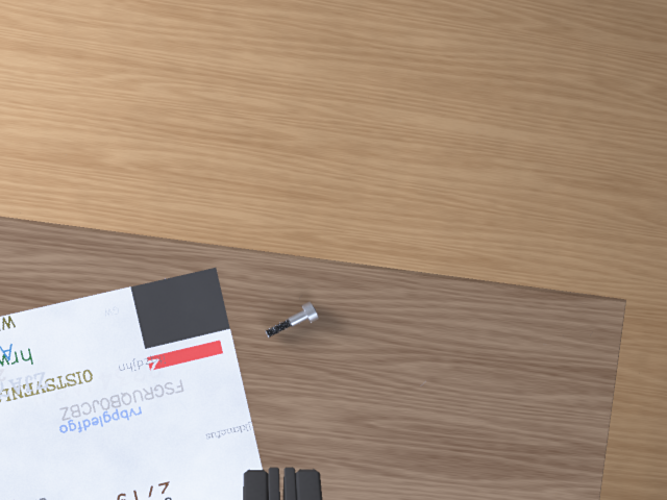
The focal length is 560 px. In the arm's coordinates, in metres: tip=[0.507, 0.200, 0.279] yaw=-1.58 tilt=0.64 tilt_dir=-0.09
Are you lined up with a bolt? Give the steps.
Bolt: pixel (295, 320)
Going straight down, the gripper lands at: (245, 334)
Gap right in the picture ≈ 0.028 m
Gap up in the picture ≈ 0.008 m
Picture right, in the arm's axes = (cos(yaw), sin(yaw)) = (cos(-1.58), sin(-1.58)) = (-0.009, -1.000)
Picture up, in the arm's axes = (-sin(yaw), cos(yaw)) = (1.000, -0.009)
Move = gap right * picture right + gap up * picture up = 0.028 * (-0.009, -1.000) + 0.008 * (1.000, -0.009) = (0.008, -0.028) m
New position = tip + move = (0.507, 0.200) + (0.008, -0.028) = (0.515, 0.172) m
Length of the move = sqrt(0.008^2 + (-0.028)^2) = 0.029 m
Lined up (within 0.02 m)? 0.029 >= 0.02, so no
